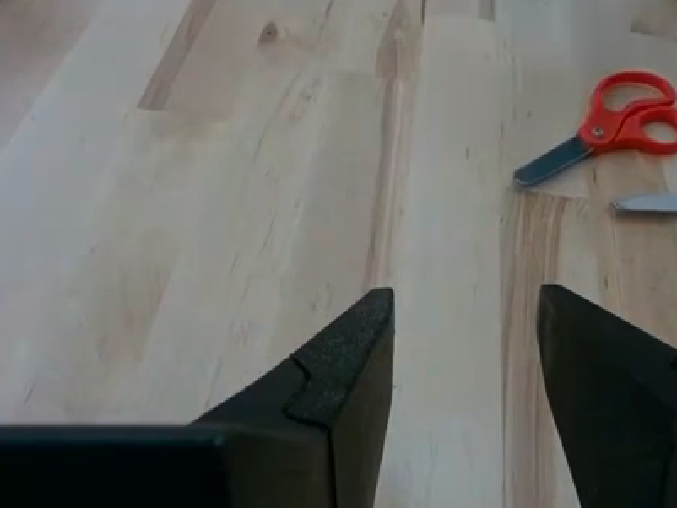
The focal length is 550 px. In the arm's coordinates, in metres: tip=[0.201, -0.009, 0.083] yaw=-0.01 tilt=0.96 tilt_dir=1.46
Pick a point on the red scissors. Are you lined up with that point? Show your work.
Red scissors: pixel (610, 132)
Going straight down, the gripper lands at: (411, 427)
Offset right in the image ~ 0.101 m
Offset up in the image ~ 0.145 m
Image right, in the arm's axes = (cos(yaw), sin(yaw)) = (cos(-0.01), sin(-0.01)) = (1.000, -0.010)
Image up, in the arm's axes = (-sin(yaw), cos(yaw)) = (0.010, 1.000)
Move = offset right * image right + offset up * image up = 0.101 * (1.000, -0.010) + 0.145 * (0.010, 1.000) = (0.102, 0.144) m
Target = tip + move = (0.201, -0.009) + (0.102, 0.144) = (0.303, 0.135) m
Length of the move = sqrt(0.102**2 + 0.144**2) = 0.176 m
Lined up (within 0.02 m)? 0.176 >= 0.02, so no
